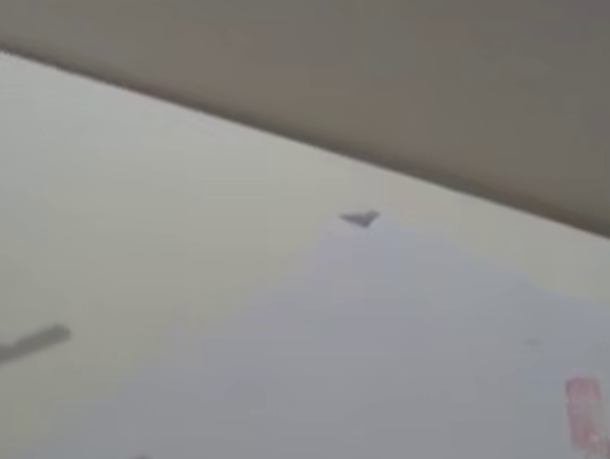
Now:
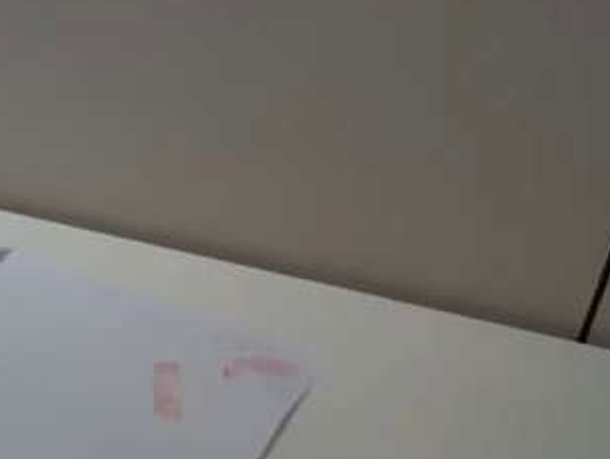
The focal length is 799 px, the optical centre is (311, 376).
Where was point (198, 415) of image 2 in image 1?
out of view
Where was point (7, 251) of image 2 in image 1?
[374, 215]
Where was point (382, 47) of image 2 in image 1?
out of view
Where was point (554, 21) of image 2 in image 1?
out of view
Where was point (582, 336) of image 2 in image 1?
out of view
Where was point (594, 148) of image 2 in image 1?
out of view
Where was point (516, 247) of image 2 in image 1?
out of view
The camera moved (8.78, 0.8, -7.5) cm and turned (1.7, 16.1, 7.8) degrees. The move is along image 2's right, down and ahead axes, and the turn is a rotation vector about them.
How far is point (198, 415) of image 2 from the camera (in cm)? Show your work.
Match in image 1: out of view, so can't triangulate
Estimated depth ≈ 37.1 cm
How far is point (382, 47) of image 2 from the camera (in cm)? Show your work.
Match in image 1: out of view, so can't triangulate
Estimated depth ≈ 36.9 cm
